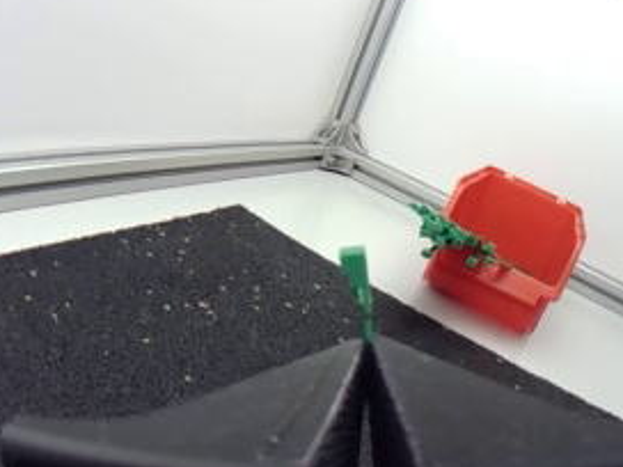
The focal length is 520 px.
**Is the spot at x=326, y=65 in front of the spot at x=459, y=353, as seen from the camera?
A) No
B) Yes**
A

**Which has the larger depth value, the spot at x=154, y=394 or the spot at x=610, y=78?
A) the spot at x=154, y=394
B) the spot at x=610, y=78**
B

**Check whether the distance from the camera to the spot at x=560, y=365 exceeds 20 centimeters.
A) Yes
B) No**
A

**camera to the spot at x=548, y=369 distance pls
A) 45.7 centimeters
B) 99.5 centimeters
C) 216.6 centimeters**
A

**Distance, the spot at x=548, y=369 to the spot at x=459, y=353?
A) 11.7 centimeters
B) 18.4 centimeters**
A

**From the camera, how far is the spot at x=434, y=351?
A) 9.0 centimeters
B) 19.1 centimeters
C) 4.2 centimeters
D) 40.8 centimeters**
D

